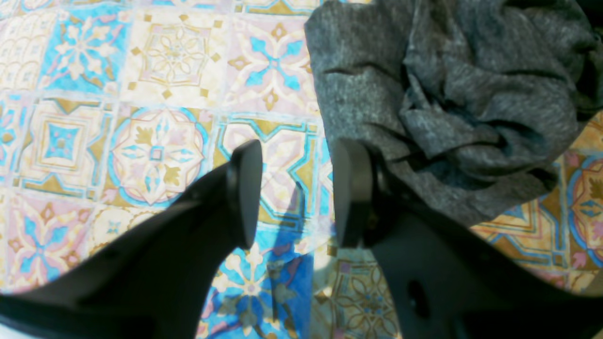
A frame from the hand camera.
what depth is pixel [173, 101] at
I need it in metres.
0.217
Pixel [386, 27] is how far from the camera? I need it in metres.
0.173
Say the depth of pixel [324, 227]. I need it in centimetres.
19.3
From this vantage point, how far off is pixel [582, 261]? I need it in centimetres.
18.1
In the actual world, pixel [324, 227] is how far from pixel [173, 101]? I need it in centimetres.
16.5
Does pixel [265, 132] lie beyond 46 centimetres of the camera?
No
